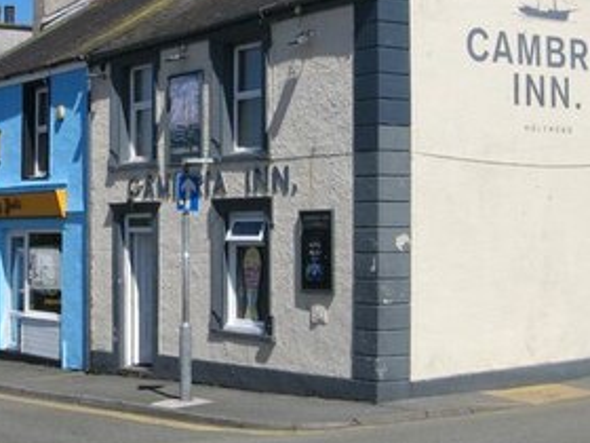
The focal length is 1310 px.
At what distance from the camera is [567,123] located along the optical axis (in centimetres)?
1907

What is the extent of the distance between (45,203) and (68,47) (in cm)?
321

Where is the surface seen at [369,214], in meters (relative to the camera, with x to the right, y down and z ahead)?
(0.95, -0.10, 16.94)

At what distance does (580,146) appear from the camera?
1922cm

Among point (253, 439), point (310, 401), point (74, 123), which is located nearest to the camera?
point (253, 439)

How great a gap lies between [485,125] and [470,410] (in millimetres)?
4064

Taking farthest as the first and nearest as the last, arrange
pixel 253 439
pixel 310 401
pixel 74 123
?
pixel 74 123 → pixel 310 401 → pixel 253 439

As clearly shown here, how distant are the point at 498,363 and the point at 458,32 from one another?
4.49m

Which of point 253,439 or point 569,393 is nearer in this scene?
point 253,439

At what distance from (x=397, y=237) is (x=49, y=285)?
9.90 metres

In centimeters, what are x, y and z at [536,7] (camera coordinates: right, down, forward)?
(340, -303, 1876)

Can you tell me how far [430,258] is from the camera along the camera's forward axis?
686 inches

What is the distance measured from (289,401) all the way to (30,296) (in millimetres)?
9548

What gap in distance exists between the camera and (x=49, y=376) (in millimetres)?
22572

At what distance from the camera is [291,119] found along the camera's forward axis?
18.4 metres

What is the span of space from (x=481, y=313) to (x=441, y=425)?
10.0 ft

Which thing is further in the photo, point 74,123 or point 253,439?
point 74,123

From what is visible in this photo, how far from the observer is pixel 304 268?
17983mm

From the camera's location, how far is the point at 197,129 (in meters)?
20.2

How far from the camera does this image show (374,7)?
55.5 ft

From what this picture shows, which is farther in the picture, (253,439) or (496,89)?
(496,89)

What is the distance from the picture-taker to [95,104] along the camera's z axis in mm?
22921

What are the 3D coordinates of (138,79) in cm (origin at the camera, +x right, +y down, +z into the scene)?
(-267, -242, 2215)
